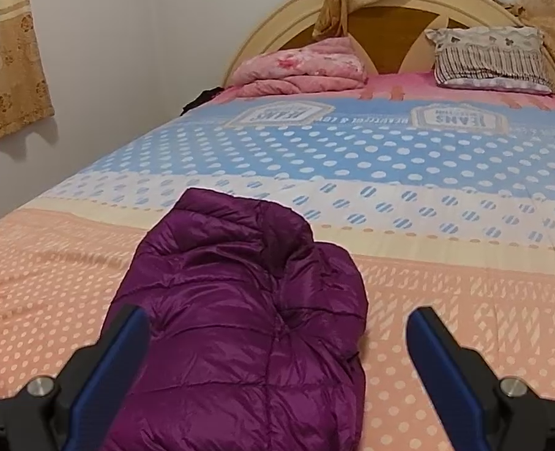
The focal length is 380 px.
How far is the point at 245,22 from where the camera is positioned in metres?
1.96

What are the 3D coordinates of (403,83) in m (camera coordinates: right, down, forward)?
(0.546, -0.607, 1.487)

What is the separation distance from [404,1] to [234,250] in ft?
5.75

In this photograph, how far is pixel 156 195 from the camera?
0.76 metres

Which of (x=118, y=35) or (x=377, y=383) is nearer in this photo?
(x=377, y=383)

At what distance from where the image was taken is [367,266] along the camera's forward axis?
1.538 feet

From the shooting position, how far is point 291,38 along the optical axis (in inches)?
74.42

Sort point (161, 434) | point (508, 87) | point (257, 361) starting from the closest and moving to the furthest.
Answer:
1. point (161, 434)
2. point (257, 361)
3. point (508, 87)

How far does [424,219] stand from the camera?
1.783ft

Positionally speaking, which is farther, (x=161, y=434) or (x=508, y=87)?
(x=508, y=87)

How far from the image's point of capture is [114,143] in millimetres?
2102

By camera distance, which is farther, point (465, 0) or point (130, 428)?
point (465, 0)

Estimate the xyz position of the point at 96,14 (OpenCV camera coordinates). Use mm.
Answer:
(-1041, -1203, 1745)

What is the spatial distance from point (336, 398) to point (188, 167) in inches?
28.61

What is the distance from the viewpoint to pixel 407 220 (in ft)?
1.80

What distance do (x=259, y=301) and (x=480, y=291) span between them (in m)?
0.26

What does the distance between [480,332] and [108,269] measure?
0.51 meters

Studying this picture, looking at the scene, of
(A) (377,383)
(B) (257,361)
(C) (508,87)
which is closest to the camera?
(B) (257,361)

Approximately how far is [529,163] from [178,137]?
997 millimetres

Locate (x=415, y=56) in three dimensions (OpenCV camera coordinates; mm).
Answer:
(694, -835, 1665)

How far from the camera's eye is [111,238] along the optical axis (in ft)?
2.04

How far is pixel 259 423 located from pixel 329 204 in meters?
0.45

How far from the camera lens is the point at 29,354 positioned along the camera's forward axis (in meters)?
0.36
